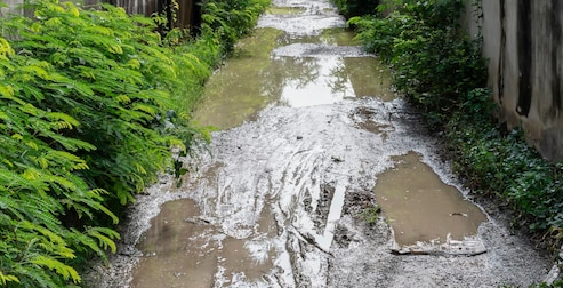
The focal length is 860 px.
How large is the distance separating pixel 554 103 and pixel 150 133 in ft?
10.7

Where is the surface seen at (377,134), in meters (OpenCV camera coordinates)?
(1.05, -0.11, 9.47)

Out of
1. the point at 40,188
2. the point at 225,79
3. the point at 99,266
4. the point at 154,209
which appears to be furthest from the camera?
the point at 225,79

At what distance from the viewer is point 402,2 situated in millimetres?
12243

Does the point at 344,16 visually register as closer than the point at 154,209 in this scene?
No

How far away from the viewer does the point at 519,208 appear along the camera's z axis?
261 inches

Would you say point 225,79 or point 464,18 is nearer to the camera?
point 464,18

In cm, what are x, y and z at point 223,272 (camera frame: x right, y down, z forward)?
(-40, 88, 588)

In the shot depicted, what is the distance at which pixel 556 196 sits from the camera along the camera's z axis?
632cm

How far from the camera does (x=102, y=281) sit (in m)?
5.69

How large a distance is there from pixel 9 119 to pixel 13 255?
30.1 inches

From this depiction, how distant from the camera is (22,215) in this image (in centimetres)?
459

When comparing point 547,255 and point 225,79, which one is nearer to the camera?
point 547,255

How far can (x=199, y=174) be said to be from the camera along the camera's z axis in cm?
807

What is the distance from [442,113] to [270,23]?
1074cm

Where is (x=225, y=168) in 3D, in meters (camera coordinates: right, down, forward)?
(-0.53, 0.23, 8.22)

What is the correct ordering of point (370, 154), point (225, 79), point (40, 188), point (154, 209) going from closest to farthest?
point (40, 188), point (154, 209), point (370, 154), point (225, 79)

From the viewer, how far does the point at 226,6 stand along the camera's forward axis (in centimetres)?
1589

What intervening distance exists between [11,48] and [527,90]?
14.5ft

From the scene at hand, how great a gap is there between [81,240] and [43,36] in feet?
5.78

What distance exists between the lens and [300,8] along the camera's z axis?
23.9 m

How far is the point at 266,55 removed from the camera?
15054 millimetres

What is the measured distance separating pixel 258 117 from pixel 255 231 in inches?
149
